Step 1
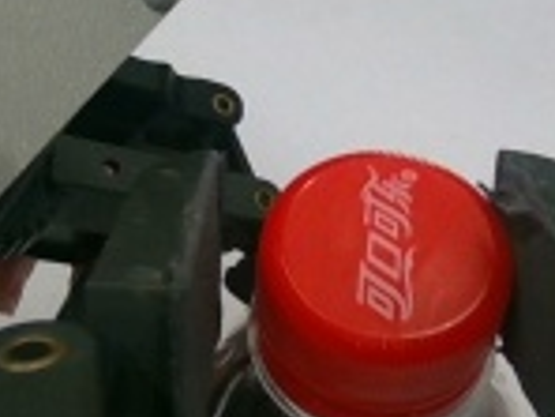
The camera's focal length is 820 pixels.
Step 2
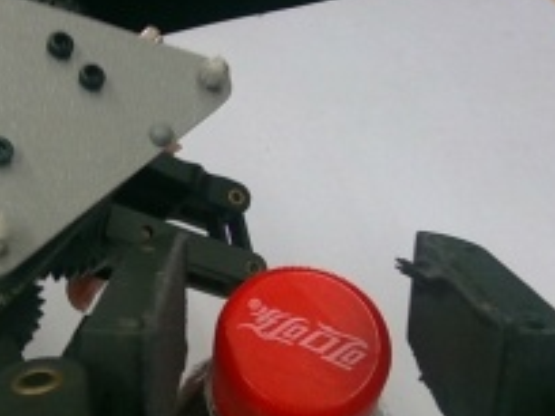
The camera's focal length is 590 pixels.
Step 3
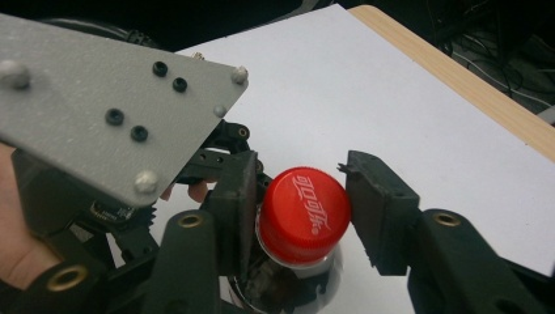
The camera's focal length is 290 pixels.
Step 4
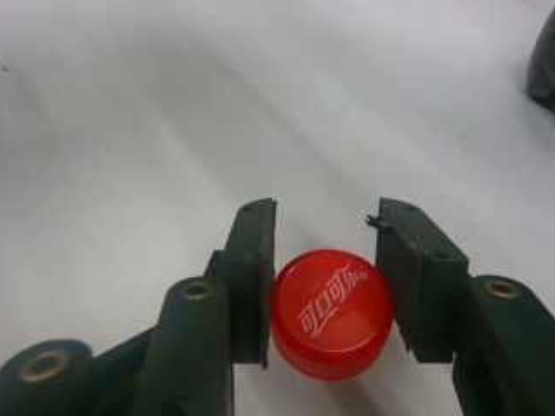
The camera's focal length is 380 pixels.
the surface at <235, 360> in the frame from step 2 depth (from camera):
10.0 cm.
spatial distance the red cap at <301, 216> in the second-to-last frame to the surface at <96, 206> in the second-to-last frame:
7.0 cm.
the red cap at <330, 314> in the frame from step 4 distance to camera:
7.2 cm.
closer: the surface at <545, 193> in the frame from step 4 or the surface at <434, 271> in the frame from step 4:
The surface at <434, 271> in the frame from step 4.
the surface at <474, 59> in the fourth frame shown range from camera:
16.3 cm.
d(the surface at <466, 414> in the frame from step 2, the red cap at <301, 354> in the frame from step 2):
3.0 cm.
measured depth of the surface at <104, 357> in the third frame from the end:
6.8 cm.
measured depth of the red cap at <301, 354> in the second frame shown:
10.3 cm.
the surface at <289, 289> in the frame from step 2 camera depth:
11.1 cm.
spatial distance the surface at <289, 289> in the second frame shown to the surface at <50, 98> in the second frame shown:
5.4 cm.
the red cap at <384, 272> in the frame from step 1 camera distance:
10.8 cm.
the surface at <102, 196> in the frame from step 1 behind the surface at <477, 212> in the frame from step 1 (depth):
2.5 cm.
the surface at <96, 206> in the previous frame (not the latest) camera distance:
9.3 cm.
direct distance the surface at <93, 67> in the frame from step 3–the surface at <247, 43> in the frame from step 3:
42.7 cm.
